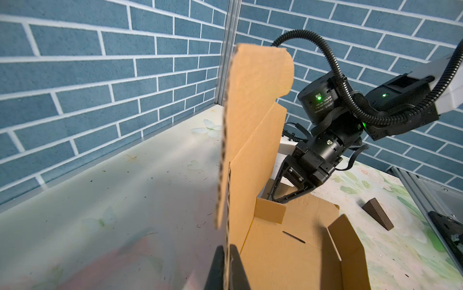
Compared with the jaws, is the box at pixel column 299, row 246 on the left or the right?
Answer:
right
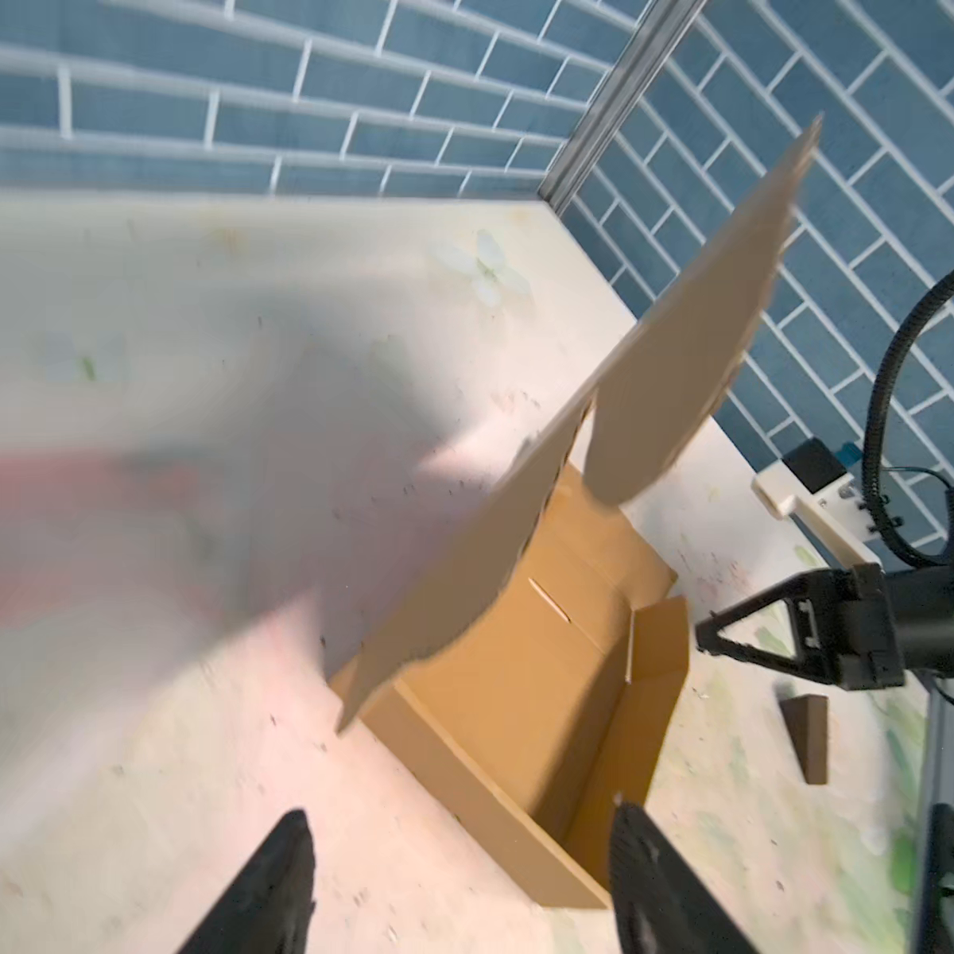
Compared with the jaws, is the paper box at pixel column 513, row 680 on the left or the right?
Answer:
right
